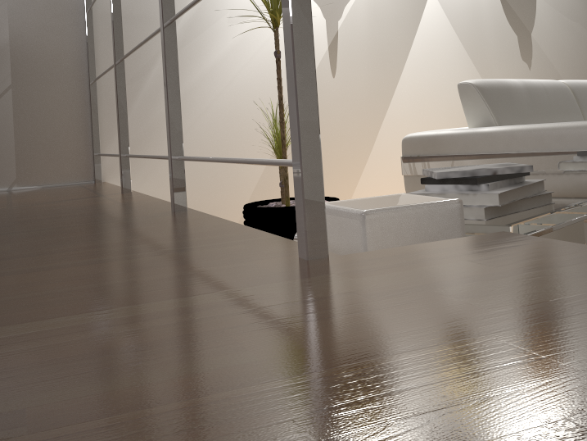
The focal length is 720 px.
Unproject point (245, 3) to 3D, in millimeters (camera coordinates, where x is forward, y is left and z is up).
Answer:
(3181, 224, 985)

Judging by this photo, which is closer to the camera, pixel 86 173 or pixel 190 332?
pixel 190 332

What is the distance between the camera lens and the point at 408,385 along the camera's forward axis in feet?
1.50

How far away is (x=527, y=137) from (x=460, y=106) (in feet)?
5.61

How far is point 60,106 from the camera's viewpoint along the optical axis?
2.94 meters

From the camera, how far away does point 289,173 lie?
3339mm

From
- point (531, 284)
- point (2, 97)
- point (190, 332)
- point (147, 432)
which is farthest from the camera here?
point (2, 97)

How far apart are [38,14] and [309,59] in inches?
92.5

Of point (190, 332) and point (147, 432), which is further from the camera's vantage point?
point (190, 332)

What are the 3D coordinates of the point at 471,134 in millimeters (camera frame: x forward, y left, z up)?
(2118, -531, 256)

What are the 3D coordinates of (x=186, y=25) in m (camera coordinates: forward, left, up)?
(3.09, 0.48, 0.85)

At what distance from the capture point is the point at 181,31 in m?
3.09

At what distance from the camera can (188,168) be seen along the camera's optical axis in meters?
3.16

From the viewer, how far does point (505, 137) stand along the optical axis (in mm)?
2040

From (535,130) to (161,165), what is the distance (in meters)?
1.69

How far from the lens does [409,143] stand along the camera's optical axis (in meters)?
2.27

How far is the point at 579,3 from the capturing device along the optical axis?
3.90m

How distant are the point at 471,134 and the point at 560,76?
2078 millimetres

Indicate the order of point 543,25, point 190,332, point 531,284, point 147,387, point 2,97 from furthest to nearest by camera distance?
point 543,25, point 2,97, point 531,284, point 190,332, point 147,387

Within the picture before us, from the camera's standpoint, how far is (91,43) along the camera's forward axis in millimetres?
2926

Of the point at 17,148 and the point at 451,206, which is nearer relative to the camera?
the point at 451,206

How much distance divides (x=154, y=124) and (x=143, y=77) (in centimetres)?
21

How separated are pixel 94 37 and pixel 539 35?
2370 mm
